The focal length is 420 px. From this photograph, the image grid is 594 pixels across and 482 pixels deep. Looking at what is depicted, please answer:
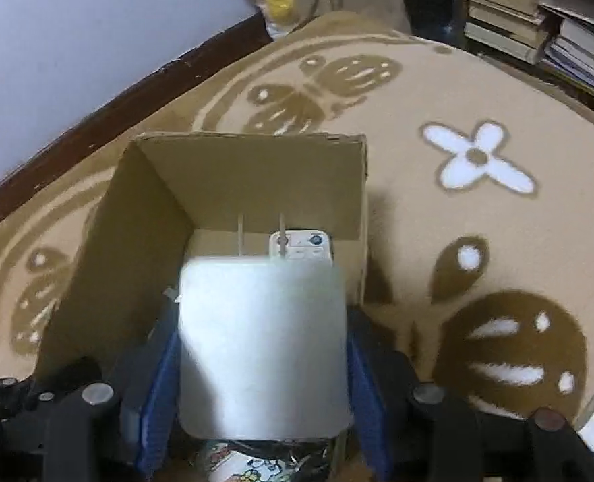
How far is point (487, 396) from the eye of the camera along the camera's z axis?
0.764 ft

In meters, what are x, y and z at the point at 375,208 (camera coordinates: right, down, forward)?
(0.061, -0.024, 0.316)

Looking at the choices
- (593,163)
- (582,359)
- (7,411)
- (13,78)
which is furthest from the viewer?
(13,78)

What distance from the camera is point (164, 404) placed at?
8.4cm

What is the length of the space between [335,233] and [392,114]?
155 mm

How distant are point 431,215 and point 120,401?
27.3cm

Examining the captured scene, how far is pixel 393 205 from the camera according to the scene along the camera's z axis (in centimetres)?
31.4

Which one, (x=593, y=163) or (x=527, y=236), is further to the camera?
(x=593, y=163)

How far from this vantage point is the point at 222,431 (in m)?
0.10

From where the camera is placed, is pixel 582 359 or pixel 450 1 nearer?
pixel 582 359

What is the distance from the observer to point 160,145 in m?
0.24

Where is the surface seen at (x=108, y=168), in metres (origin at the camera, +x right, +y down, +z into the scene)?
(-0.203, -0.076, 0.411)

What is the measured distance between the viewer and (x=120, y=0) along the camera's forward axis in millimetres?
907

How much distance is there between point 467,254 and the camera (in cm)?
28.2

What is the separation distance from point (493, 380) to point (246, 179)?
0.20 meters

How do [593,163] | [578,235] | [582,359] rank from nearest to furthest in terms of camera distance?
[582,359], [578,235], [593,163]

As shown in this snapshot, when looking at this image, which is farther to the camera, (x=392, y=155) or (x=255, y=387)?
(x=392, y=155)

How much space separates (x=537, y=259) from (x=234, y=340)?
0.843ft

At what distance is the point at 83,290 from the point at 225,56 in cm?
118.9

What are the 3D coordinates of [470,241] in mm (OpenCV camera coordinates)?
(128, 2, 287)

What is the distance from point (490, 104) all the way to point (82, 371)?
0.41m

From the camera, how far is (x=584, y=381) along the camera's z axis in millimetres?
222

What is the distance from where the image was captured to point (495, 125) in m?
0.35
